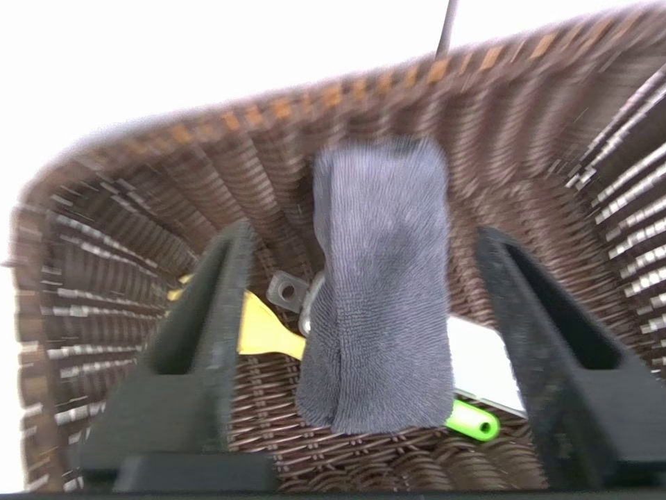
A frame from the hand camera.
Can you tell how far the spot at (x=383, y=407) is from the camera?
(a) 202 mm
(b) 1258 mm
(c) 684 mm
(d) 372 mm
a

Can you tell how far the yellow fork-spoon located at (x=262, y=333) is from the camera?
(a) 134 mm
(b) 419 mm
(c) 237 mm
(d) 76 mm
c

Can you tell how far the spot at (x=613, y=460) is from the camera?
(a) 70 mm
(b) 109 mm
a

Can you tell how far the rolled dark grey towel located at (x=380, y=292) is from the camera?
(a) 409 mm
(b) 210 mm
b

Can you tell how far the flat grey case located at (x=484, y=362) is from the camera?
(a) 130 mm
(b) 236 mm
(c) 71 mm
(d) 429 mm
b

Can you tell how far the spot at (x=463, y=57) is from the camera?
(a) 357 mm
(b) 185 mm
b

